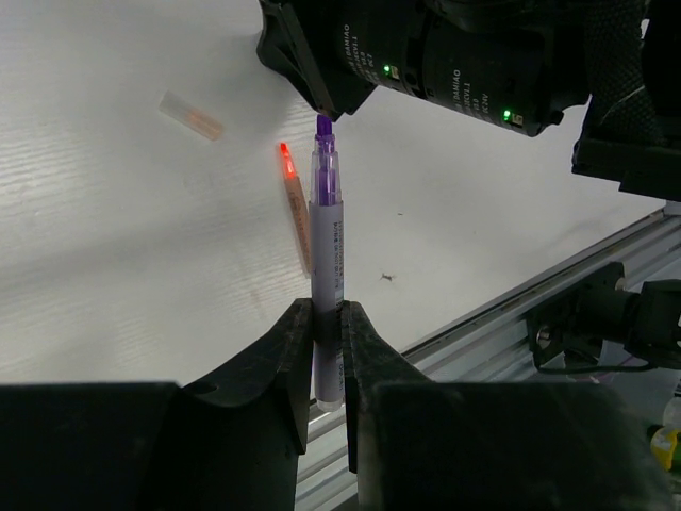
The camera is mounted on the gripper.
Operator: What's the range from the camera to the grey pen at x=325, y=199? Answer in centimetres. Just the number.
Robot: 13.0
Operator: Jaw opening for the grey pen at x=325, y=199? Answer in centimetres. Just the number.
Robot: 1.0
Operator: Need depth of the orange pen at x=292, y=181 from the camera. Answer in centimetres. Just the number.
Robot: 31.3
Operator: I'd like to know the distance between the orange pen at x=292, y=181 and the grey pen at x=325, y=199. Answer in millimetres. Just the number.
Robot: 190
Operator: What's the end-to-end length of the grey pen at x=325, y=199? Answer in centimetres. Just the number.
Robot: 10.6
